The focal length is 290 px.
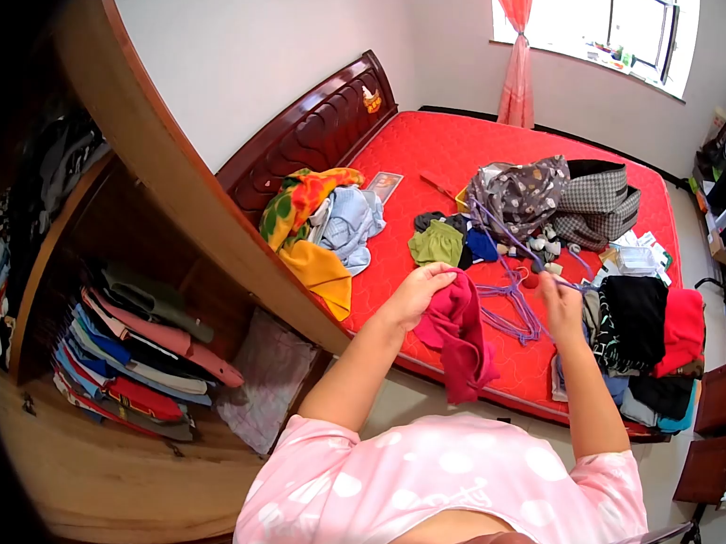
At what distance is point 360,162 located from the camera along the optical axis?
184.8 centimetres

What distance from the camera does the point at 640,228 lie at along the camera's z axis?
1.049m

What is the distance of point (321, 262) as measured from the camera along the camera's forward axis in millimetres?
1317

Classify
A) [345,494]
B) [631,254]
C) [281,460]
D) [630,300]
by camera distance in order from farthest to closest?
1. [631,254]
2. [630,300]
3. [281,460]
4. [345,494]

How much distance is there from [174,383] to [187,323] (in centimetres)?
28.6

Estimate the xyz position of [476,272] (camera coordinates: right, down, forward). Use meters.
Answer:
(0.511, 0.001, 1.236)

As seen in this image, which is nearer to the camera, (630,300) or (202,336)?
(630,300)

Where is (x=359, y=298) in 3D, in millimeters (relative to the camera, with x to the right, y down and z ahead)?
(-17, 124, 1364)

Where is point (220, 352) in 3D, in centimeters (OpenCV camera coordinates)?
(-79.3, 42.1, 139.2)

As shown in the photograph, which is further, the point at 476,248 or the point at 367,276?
the point at 367,276

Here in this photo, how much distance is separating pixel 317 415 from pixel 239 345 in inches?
60.48

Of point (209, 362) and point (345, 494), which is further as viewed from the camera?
point (209, 362)

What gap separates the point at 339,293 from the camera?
1378 millimetres

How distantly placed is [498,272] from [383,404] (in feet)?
3.635

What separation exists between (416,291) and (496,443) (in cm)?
23.2

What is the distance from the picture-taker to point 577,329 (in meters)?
0.322

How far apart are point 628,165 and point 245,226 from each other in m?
2.180

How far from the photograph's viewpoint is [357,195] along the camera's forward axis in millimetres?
1393

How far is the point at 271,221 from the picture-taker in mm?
1318

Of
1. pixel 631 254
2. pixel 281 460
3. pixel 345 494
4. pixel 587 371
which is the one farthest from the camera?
pixel 631 254

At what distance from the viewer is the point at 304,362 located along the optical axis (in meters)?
1.537

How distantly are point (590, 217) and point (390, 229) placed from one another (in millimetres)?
998

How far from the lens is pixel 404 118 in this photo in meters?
1.975
